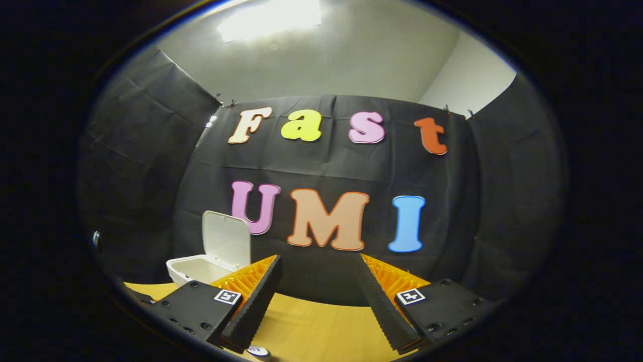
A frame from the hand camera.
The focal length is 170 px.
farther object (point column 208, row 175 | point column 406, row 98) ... point column 406, row 98
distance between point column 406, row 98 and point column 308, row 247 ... 289 centimeters
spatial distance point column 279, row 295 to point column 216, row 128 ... 135 centimeters
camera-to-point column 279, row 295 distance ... 69 centimeters
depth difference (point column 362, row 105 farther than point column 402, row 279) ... 79 centimeters
